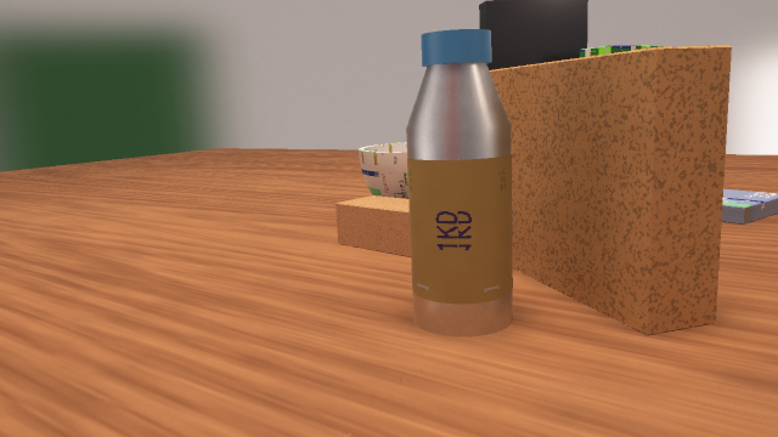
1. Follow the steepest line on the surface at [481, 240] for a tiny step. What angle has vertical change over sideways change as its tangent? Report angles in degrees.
90°
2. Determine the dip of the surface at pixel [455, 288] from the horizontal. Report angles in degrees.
90°
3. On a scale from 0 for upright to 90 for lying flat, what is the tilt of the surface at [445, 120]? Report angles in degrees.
21°
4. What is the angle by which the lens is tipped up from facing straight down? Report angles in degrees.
79°
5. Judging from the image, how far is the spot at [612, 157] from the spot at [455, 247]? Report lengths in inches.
3 inches
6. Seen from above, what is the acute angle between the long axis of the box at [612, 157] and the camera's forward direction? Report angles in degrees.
17°
